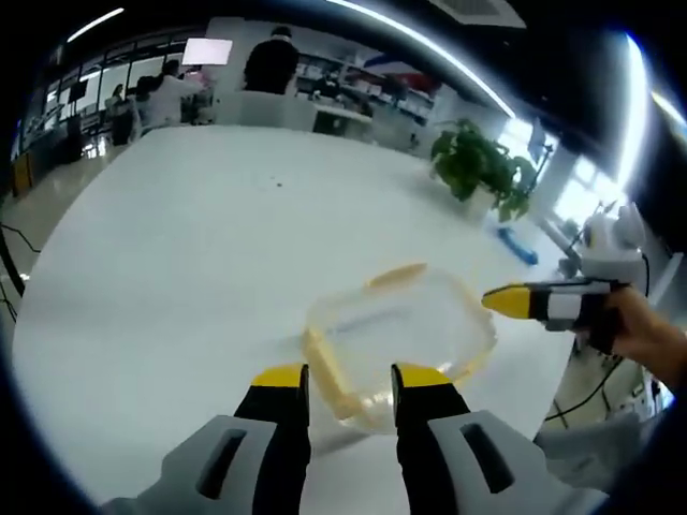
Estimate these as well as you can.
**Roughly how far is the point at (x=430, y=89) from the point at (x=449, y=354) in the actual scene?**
The real-world distance between the point at (x=430, y=89) and the point at (x=449, y=354) is approximately 569.2cm.

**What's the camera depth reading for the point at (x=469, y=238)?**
The point at (x=469, y=238) sits 52.5cm from the camera.

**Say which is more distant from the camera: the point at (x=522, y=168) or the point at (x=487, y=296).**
Given the point at (x=522, y=168) and the point at (x=487, y=296), the farther one from the lens is the point at (x=522, y=168).

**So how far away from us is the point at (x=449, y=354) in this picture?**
The point at (x=449, y=354) is at a depth of 24.0cm.

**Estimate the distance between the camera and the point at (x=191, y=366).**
The estimated depth of the point at (x=191, y=366) from the camera is 14.5cm.

